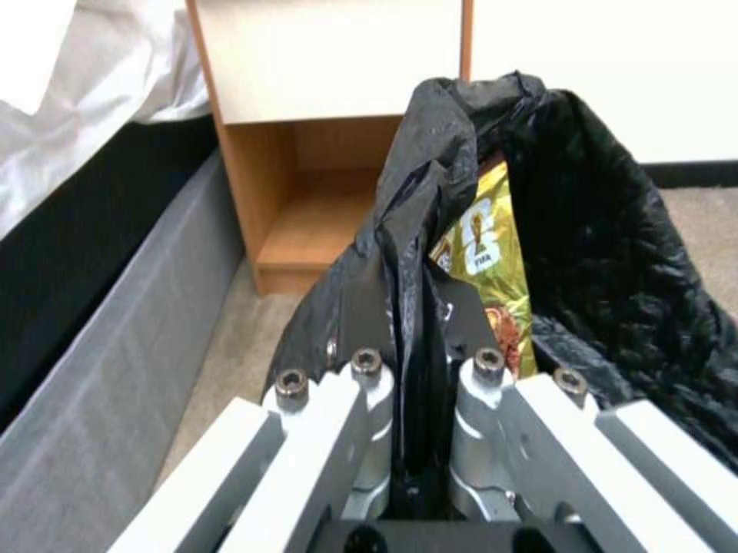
Estimate the camera's range to point (54, 467).
A) 77 centimetres
B) 37 centimetres
-> B
What is the depth value of point (337, 141)?
A) 292 centimetres
B) 91 centimetres
C) 523 centimetres
D) 163 centimetres
-> B
closer one? point (423, 252) / point (363, 334)
A) point (363, 334)
B) point (423, 252)
-> A
Camera distance of point (177, 91)?
A) 59 centimetres
B) 32 centimetres
-> A
Depth estimate for point (58, 450), please.
A) 38 centimetres
B) 77 centimetres
C) 157 centimetres
-> A
Compute the depth of point (699, 226) in camera coordinates.
A) 54 centimetres
B) 77 centimetres
-> B
What's the distance between point (423, 252) and point (337, 141)?
A) 44 centimetres
B) 83 centimetres
-> B
Please compute the straight-line distance between point (699, 226) and point (177, 91).
A) 52 centimetres
B) 102 centimetres
-> B
